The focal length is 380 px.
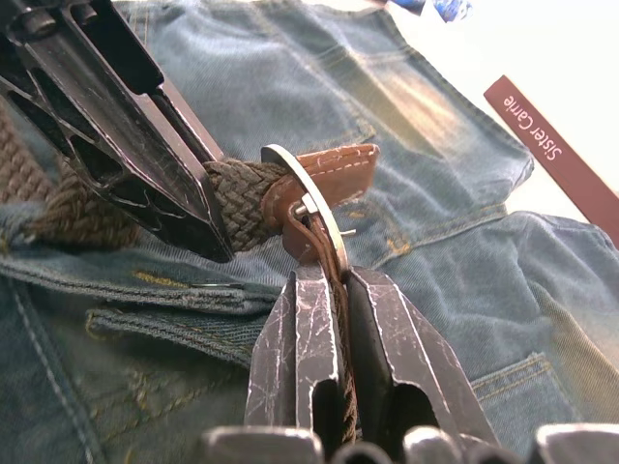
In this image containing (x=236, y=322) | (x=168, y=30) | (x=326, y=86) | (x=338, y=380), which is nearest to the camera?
(x=338, y=380)

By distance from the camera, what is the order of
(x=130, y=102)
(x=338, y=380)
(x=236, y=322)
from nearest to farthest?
(x=338, y=380) < (x=130, y=102) < (x=236, y=322)

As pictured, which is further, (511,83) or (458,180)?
(511,83)

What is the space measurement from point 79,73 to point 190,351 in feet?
0.288

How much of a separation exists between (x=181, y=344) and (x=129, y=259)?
36mm

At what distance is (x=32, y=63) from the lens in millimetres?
85

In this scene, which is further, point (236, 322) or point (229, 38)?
point (229, 38)

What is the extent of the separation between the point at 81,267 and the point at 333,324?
95mm

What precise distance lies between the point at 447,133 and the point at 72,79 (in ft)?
1.046

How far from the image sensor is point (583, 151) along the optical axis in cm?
40.9

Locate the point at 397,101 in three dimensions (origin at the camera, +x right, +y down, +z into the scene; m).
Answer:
(0.078, -0.115, 0.334)

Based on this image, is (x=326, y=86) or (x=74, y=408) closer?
(x=74, y=408)

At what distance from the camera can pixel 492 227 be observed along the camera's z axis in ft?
0.874

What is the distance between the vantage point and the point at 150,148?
10.0 cm

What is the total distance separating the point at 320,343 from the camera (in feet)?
0.215

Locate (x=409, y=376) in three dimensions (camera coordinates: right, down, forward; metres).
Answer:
(0.016, 0.023, 0.061)

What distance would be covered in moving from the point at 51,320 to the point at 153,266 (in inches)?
1.35

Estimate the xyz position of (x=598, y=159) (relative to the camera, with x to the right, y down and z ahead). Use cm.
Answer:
(31.8, -7.9, 41.1)

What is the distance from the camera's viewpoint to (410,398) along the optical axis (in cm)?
6.0

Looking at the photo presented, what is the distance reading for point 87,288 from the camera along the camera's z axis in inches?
4.66

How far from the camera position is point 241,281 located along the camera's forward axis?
0.149 m

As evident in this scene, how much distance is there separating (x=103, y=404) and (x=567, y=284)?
11.64 inches

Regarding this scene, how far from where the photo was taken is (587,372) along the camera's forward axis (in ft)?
0.736
